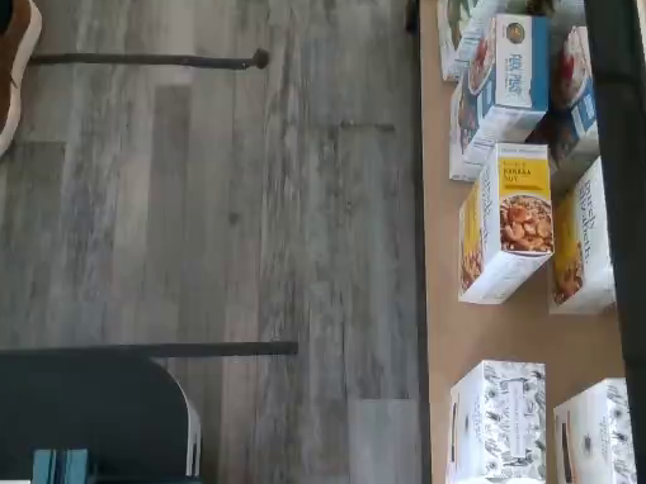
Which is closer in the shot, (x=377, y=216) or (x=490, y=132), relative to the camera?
(x=490, y=132)

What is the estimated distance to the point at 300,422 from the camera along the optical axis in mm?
1024

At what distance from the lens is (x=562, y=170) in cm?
91.3

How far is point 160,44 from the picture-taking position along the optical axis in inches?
48.10

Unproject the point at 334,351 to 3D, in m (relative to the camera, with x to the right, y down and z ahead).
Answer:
(0.016, 0.153, 1.058)

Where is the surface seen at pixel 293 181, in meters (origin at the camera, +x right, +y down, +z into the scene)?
(-0.044, -0.090, 1.145)

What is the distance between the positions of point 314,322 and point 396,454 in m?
0.211

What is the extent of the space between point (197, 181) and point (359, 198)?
0.798 feet

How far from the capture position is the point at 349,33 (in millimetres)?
1242

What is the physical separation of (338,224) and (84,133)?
409 mm

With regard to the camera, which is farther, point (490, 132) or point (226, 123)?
point (226, 123)

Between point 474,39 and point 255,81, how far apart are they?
0.353m

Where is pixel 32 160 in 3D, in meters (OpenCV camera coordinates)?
(-0.434, -0.122, 1.149)

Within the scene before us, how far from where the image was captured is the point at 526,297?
1.013 metres

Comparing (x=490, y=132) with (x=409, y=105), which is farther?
(x=409, y=105)

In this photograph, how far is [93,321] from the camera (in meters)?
1.065

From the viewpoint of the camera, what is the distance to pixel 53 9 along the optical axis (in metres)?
1.238

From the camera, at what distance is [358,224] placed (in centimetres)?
112.5

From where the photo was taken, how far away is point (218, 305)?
3.523ft

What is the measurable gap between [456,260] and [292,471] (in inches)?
14.04

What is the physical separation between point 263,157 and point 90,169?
25.7 cm
